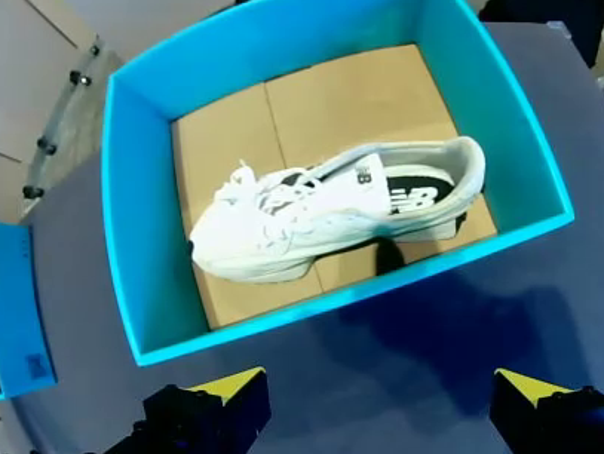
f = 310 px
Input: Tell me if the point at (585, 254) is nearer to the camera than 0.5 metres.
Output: Yes.
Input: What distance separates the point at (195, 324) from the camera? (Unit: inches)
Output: 13
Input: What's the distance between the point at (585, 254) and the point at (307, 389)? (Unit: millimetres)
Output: 396
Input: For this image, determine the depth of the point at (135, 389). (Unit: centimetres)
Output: 37
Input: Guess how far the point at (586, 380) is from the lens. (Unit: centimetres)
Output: 25
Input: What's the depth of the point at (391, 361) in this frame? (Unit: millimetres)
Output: 309
